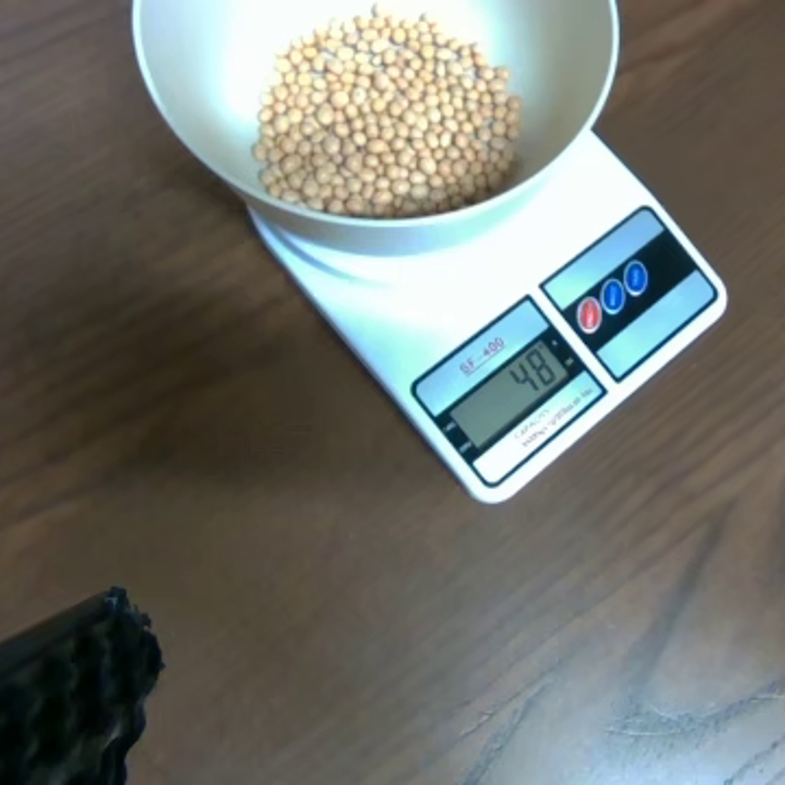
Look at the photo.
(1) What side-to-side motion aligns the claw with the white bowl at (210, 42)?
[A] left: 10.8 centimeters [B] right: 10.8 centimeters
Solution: [A]
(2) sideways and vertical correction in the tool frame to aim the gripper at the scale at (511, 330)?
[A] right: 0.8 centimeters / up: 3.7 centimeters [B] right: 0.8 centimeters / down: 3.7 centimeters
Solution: [B]
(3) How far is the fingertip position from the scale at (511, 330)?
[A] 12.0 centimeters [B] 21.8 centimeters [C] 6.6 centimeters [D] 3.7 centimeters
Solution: [B]
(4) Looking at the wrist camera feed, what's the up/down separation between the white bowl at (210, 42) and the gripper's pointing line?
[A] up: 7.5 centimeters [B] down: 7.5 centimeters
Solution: [A]
